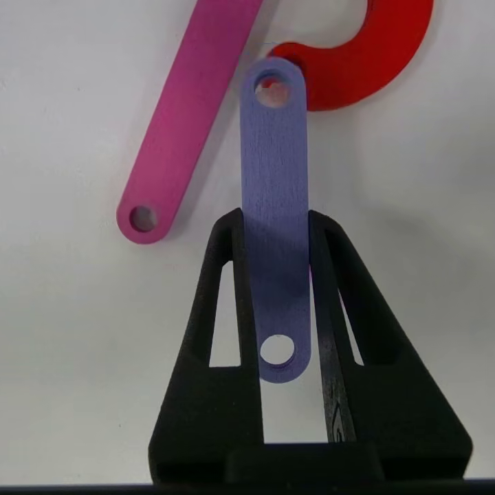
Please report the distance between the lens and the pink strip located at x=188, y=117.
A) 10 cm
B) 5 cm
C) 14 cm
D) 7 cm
C
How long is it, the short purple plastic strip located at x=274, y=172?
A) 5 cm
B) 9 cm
B
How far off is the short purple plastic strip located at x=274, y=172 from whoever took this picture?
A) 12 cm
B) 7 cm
A
